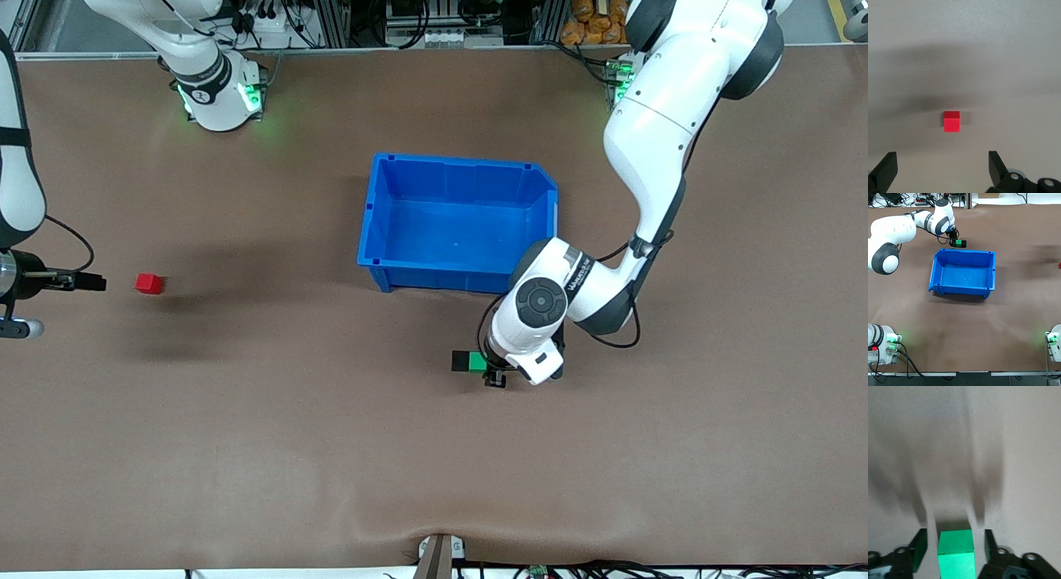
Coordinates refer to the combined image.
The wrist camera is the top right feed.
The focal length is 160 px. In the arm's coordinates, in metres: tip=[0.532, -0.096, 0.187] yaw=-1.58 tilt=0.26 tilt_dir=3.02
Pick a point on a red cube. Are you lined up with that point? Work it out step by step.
Red cube: pixel (951, 122)
Going straight down, the gripper lands at: (949, 92)
Gap right in the image ≈ 0.005 m
Gap up in the image ≈ -0.056 m
Image right, in the arm's axes = (cos(yaw), sin(yaw)) = (cos(-1.58), sin(-1.58)) = (-0.009, -1.000)
Image up, in the arm's axes = (-sin(yaw), cos(yaw)) = (1.000, -0.009)
Move = gap right × image right + gap up × image up = 0.005 × (-0.009, -1.000) + (-0.056) × (1.000, -0.009) = (-0.056, -0.004) m
New position = tip + move = (0.532, -0.096) + (-0.056, -0.004) = (0.476, -0.100) m
Length of the move = √((-0.056)² + (-0.004)²) = 0.056 m
Lined up (within 0.02 m)? 0.056 ≥ 0.02, so no
